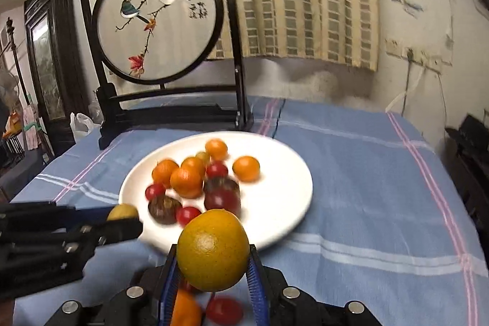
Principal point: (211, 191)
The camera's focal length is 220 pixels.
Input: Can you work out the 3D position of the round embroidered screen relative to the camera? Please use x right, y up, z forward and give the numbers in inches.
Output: (-4.2, 13.3, 13.0)
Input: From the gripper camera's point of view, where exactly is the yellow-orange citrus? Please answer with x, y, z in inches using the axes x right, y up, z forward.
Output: (0.0, -1.0, 3.7)
